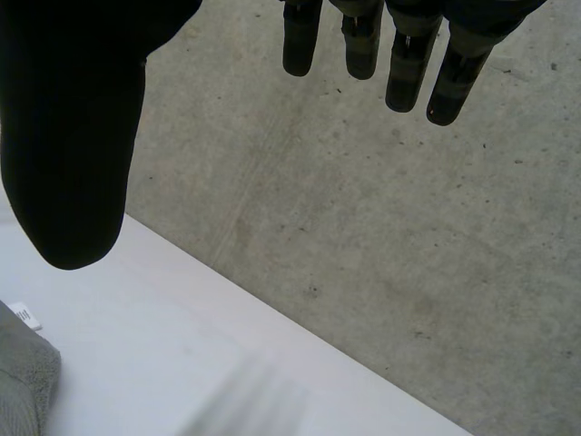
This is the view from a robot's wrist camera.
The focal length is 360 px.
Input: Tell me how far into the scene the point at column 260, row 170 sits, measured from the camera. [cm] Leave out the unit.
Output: 70
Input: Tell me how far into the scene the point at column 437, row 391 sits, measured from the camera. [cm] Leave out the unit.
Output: 64
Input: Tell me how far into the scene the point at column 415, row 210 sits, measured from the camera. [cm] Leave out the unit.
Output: 62
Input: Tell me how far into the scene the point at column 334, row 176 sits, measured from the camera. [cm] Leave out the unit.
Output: 66
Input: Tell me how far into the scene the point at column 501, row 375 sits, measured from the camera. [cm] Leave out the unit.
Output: 61
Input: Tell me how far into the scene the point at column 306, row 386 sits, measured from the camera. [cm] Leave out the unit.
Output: 52
